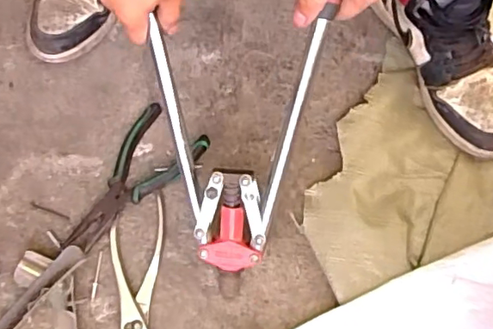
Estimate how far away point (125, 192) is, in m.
0.60
